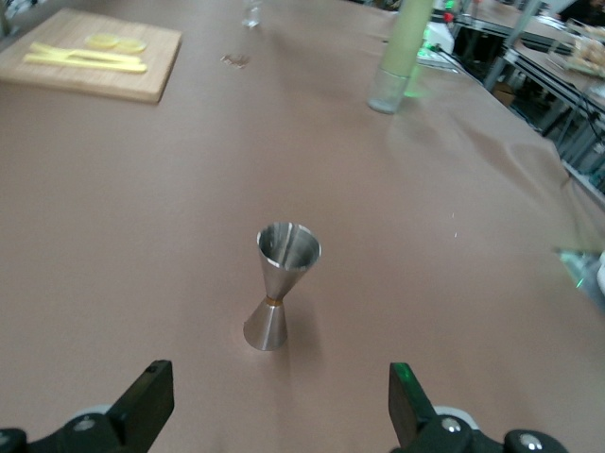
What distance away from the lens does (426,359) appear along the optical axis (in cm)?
36.0

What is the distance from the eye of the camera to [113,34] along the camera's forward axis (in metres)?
0.733

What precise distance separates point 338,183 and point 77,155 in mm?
356

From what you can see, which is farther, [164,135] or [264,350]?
[164,135]

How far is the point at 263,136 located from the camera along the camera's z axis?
61.0 cm

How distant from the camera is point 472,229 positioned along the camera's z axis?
0.551 meters

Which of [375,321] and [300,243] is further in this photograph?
[375,321]

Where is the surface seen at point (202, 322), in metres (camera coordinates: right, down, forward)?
(-0.094, 0.084, 0.334)

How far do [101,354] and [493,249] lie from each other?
50.0 centimetres

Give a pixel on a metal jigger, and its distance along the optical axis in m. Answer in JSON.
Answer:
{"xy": [281, 294], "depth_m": 0.302}

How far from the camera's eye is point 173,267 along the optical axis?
1.219ft

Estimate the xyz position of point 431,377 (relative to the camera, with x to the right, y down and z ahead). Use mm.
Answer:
(119, 141, 346)

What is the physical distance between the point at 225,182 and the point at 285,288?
0.825 ft

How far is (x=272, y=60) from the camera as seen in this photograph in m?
0.886

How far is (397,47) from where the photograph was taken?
2.374 feet

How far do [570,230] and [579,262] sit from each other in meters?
0.091

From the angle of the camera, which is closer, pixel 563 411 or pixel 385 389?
pixel 385 389

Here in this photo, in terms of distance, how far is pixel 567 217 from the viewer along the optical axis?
0.648 metres
